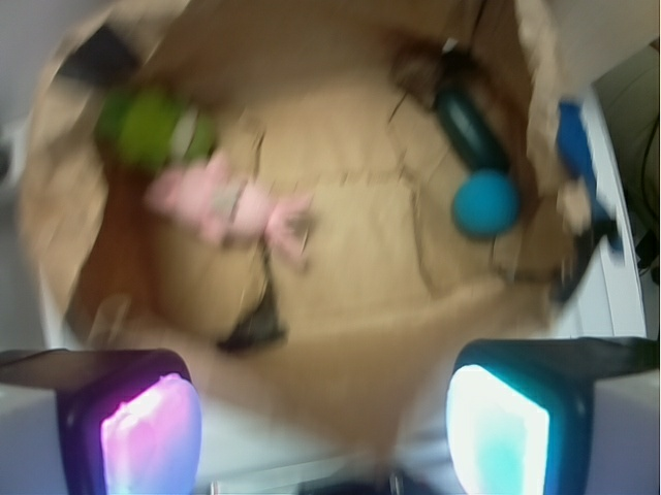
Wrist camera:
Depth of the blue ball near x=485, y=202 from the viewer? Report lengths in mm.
Around 211 mm.
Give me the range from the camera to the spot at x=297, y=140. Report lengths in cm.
Around 24.2 cm.
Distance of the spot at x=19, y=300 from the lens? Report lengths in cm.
Around 24.3 cm.
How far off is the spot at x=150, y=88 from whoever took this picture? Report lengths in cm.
Around 19.6 cm.
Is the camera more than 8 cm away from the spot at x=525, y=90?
Yes.
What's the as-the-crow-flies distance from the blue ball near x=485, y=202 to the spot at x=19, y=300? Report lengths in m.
Around 0.343 m.
